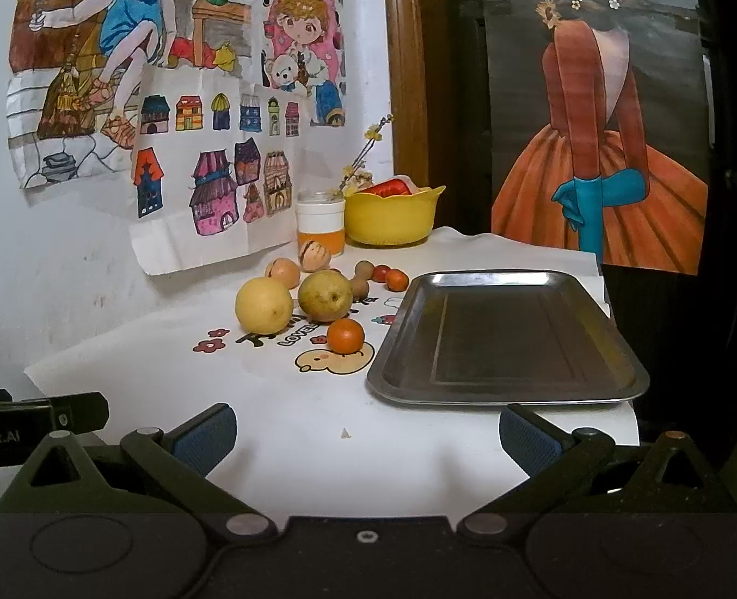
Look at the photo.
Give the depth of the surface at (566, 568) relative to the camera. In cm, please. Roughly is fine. 4 centimetres, roughly.
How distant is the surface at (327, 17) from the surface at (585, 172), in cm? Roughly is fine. 70 centimetres or so.
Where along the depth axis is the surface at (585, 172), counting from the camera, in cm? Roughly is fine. 87 centimetres or so.
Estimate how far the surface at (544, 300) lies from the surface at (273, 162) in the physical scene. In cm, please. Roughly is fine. 44 centimetres or so.
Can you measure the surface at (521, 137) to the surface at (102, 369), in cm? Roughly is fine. 99 centimetres or so.
